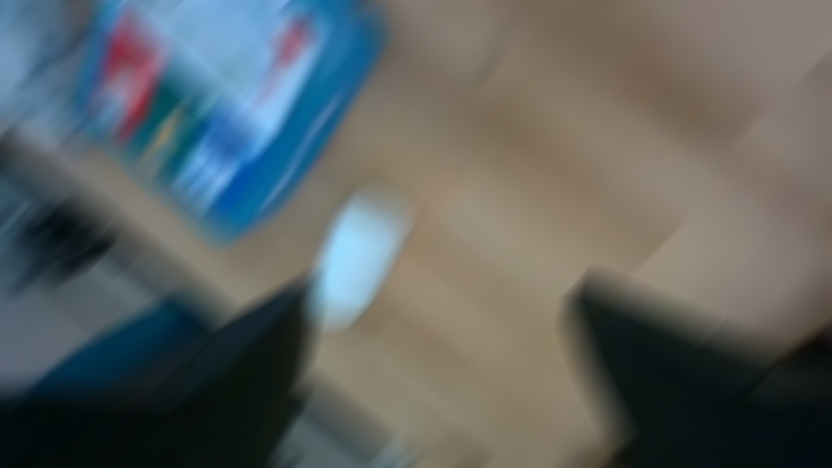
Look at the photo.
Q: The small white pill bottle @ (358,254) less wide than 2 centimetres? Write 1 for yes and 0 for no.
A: 0
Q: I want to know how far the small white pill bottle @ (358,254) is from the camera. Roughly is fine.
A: 23 centimetres
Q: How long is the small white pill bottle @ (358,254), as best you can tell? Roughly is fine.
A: 8 centimetres
